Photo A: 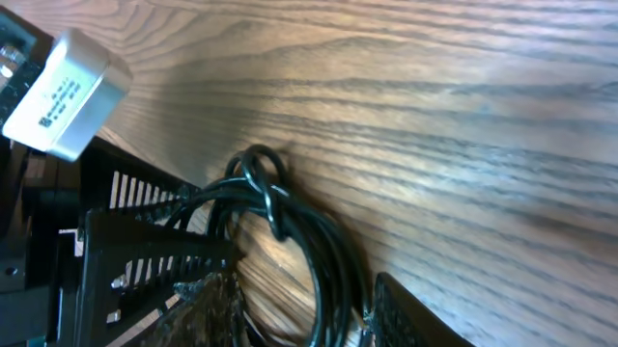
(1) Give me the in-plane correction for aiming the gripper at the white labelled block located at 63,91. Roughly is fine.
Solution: 0.09 metres to the left, 0.05 metres up
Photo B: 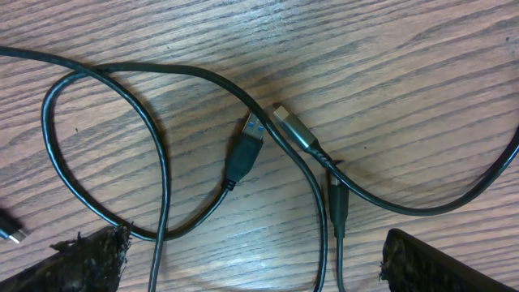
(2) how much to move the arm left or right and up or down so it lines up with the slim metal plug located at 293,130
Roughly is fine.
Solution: 0.02 metres to the right, 0.02 metres up
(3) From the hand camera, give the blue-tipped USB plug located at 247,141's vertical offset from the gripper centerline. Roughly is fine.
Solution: 0.01 metres up
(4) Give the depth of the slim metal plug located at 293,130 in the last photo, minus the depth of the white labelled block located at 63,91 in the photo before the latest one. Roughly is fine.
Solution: 0.04 metres
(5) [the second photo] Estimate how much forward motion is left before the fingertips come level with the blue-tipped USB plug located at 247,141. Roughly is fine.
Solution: about 0.07 metres
